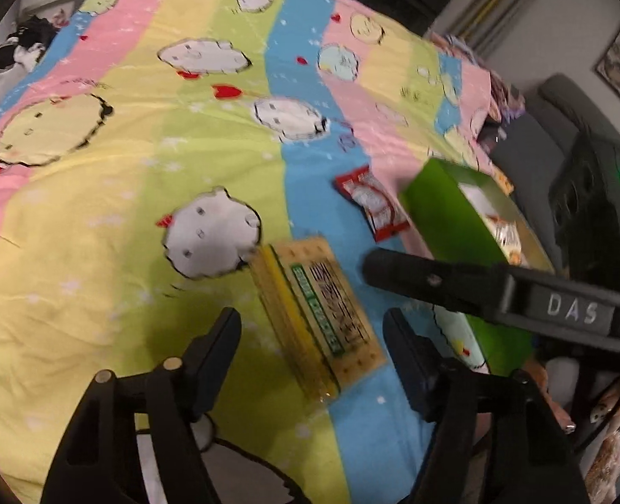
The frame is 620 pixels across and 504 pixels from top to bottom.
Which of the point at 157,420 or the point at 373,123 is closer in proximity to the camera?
the point at 157,420

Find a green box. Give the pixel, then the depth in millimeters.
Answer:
(455, 219), 224 millimeters

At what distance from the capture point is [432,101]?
21.61 inches

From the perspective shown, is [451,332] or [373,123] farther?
[373,123]

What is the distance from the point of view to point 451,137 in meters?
0.600

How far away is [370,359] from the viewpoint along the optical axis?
0.145 m

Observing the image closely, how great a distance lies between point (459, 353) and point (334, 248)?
0.147 meters

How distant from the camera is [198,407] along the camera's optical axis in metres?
0.063

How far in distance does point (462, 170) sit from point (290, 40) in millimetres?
422

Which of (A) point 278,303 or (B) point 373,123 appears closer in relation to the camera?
(A) point 278,303

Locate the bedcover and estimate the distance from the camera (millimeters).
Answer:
[146, 206], 156 millimeters

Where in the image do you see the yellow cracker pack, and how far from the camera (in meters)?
[315, 316], 0.146 meters

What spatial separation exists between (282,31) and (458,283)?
1.838ft

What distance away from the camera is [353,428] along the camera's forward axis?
0.129 meters

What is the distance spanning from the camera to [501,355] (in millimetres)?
188

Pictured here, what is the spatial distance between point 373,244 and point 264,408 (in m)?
0.162

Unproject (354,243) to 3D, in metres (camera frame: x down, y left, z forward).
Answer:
(-0.007, -0.038, 0.218)

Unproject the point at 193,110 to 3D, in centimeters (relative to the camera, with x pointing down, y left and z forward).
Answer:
(-14.8, 12.5, 22.5)

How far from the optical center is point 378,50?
0.473m

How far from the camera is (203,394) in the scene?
0.069 metres
